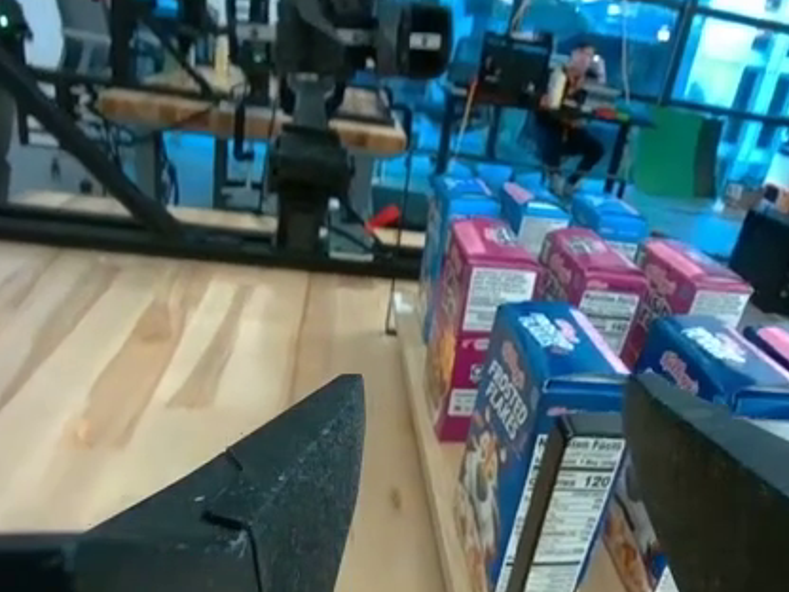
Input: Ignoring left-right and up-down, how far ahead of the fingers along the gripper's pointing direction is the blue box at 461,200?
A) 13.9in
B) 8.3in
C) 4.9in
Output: A
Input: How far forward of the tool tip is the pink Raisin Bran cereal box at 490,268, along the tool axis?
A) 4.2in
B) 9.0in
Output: B
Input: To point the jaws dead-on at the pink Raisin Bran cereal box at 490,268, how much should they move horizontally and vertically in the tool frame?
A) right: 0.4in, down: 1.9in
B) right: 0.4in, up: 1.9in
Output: A
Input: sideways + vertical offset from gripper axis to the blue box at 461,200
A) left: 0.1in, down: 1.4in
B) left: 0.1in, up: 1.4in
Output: A
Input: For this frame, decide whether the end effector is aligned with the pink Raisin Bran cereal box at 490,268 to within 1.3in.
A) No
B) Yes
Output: A
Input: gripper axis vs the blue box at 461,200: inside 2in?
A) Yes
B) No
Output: A
